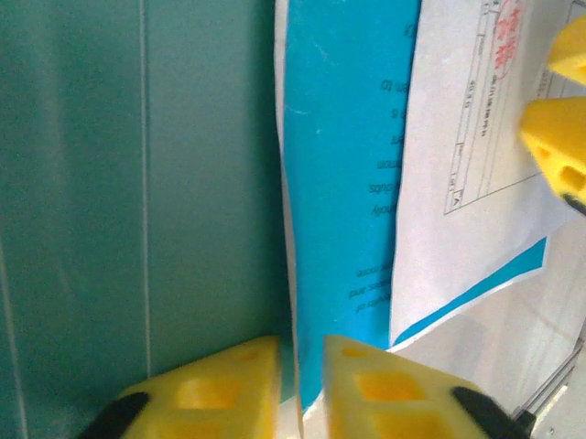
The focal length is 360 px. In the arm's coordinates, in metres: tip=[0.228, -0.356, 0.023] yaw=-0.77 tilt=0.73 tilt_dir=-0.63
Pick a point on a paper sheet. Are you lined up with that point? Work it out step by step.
Paper sheet: at (477, 201)
Going straight down, the gripper lands at: (290, 346)
Gap right in the picture ≈ 0.091 m
Gap up in the picture ≈ 0.021 m
Picture right, in the arm's axes = (cos(yaw), sin(yaw)) = (cos(-0.77), sin(-0.77)) = (0.718, -0.696)
Picture up, in the arm's axes = (-sin(yaw), cos(yaw)) = (0.696, 0.718)
Move = gap right × picture right + gap up × picture up = 0.091 × (0.718, -0.696) + 0.021 × (0.696, 0.718) = (0.080, -0.048) m
Goal = tip + move = (0.228, -0.356) + (0.080, -0.048) = (0.308, -0.404) m
Distance to move = √(0.080² + (-0.048)²) = 0.093 m
Lined up (within 0.02 m)? 0.093 ≥ 0.02, so no
